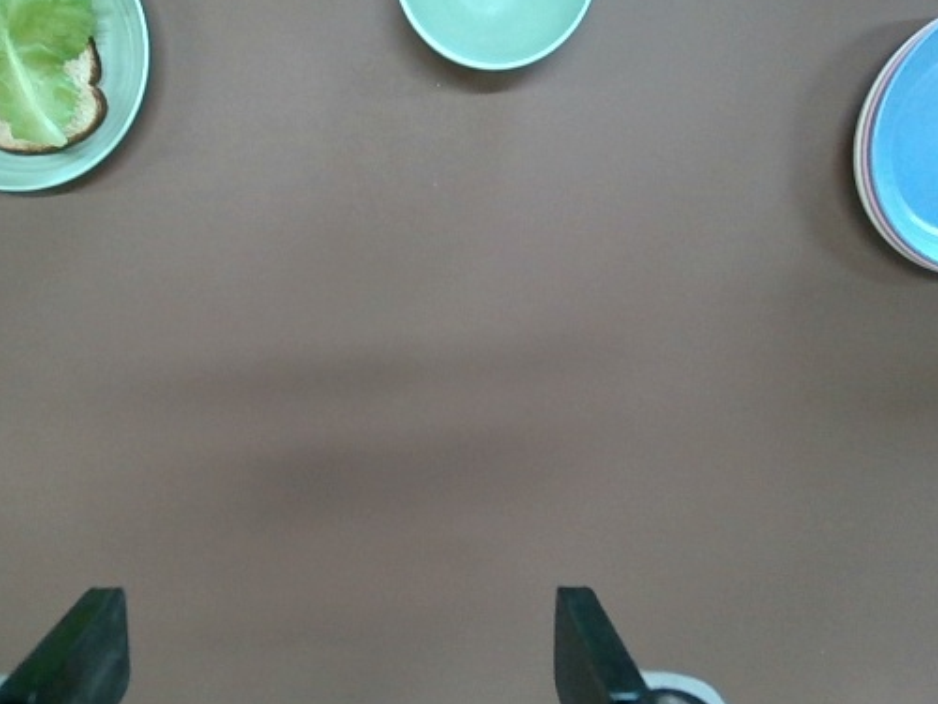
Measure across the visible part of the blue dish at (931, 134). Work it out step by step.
Real span ≈ 16.0 cm
Edges: (926, 34), (926, 258)
Apparent span = 258 − 34 = 224 px
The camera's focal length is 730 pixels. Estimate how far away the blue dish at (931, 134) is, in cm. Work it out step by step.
Distance = focal length × real span / apparent span = 730 × 16.0 / 224 = 52.1 cm
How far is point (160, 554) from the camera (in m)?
0.593
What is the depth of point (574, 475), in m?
0.586
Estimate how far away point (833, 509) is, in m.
0.594
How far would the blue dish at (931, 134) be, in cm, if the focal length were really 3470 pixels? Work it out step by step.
Distance = focal length × real span / apparent span = 3470 × 16.0 / 224 = 247.9 cm
